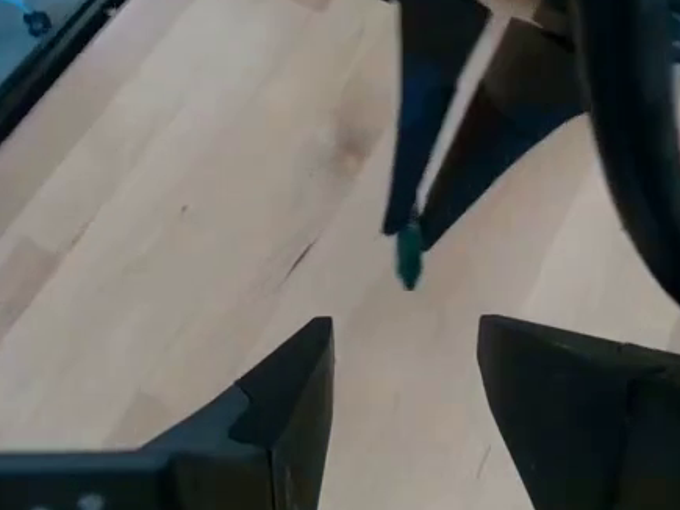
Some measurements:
depth excess of the surface at (x=344, y=201) over the surface at (x=515, y=432) (cm) = 26.6
the surface at (x=519, y=391) depth from viewpoint (cm) = 8.6
deeper object, the surface at (x=374, y=252) vs the surface at (x=533, y=129) = surface at (x=374, y=252)
camera depth of the surface at (x=0, y=257) (cm) = 35.1
the surface at (x=579, y=407) depth value (cm) = 6.8
distance the surface at (x=0, y=257) to the surface at (x=515, y=432) (cm) = 37.1
